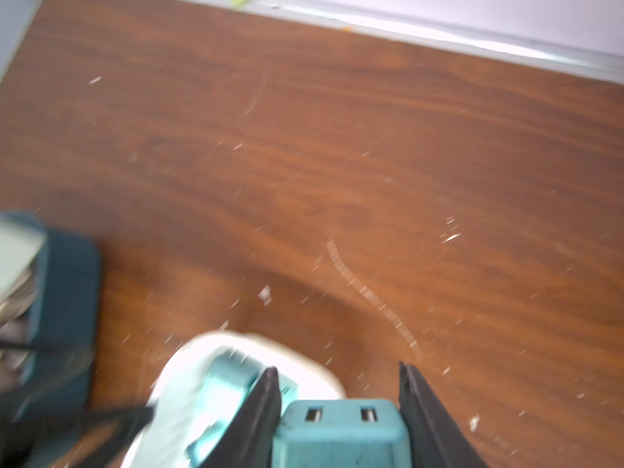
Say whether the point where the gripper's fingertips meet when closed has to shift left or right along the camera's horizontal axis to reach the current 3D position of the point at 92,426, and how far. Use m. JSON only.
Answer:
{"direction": "left", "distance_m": 0.122}

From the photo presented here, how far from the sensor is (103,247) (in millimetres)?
330

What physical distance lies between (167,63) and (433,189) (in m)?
0.37

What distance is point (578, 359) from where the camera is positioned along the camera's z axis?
8.65 inches

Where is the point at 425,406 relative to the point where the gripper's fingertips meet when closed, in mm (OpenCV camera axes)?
(24, -3, -18)

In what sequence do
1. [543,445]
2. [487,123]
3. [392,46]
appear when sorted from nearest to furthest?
[543,445], [487,123], [392,46]

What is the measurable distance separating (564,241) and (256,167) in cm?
32.4

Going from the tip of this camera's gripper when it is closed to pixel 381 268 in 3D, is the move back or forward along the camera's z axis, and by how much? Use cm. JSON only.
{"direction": "forward", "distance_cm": 17.1}

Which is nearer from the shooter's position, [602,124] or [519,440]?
[519,440]

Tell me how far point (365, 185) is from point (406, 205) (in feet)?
0.16

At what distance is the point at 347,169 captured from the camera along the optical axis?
29.0cm

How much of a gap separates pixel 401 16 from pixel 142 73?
13.44 inches

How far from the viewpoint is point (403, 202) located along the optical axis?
272 mm

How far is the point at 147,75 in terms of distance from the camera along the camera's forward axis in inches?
14.44

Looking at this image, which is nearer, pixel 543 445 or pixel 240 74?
pixel 543 445

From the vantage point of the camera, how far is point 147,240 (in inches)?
12.58

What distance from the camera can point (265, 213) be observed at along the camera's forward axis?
11.72 inches

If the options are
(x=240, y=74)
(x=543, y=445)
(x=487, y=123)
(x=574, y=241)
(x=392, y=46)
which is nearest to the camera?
(x=543, y=445)

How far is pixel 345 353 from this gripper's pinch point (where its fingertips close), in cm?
17.6

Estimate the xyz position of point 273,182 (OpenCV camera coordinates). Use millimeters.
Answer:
(-42, -55, 302)

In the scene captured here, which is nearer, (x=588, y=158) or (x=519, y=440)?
(x=519, y=440)

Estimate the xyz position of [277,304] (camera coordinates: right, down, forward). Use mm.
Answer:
(-35, 69, 277)

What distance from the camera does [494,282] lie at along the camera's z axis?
243mm

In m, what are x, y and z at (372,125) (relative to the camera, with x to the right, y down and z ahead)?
(0.069, -0.114, 0.294)

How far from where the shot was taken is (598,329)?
0.22 meters

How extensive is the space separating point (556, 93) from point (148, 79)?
0.49 metres

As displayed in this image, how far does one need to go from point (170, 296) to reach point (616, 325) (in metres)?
0.44
